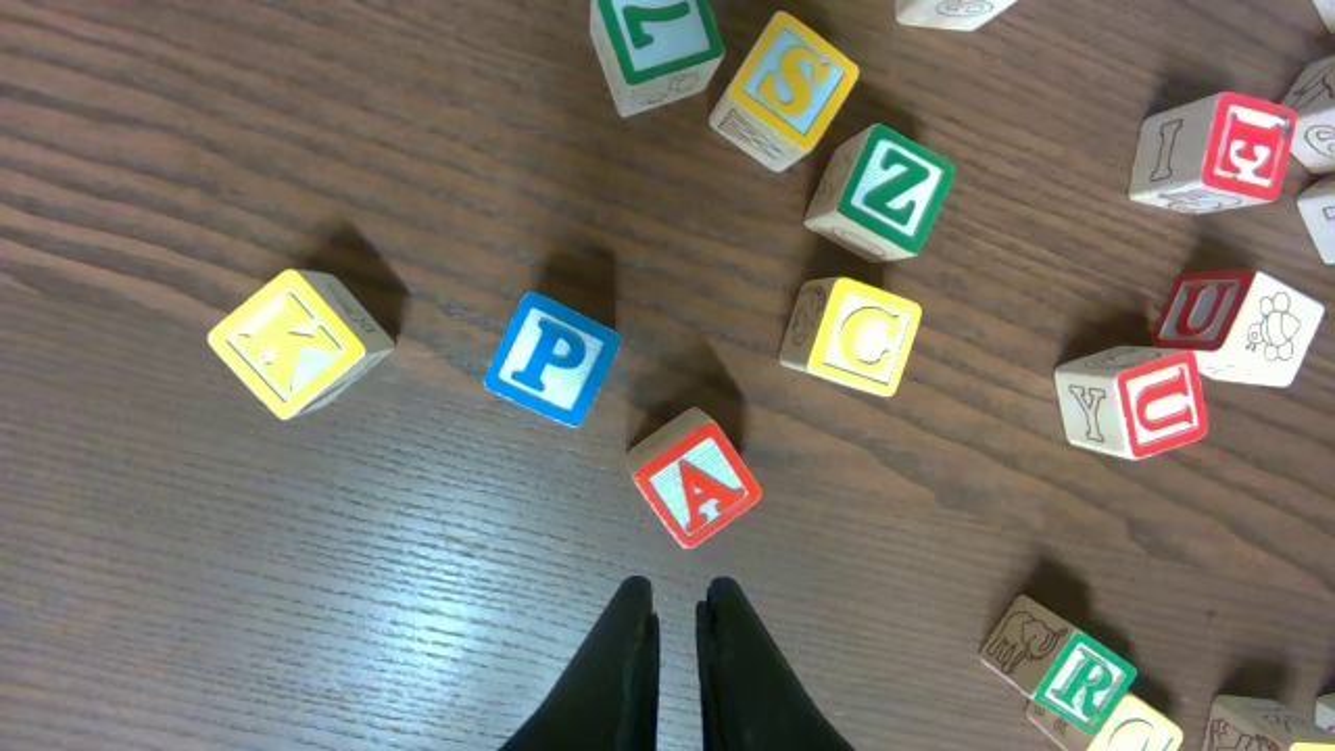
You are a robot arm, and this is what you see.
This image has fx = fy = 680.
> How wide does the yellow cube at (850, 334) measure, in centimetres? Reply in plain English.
Close to 3.7 cm.
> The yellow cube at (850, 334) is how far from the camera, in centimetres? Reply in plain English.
Depth: 20.3 cm.
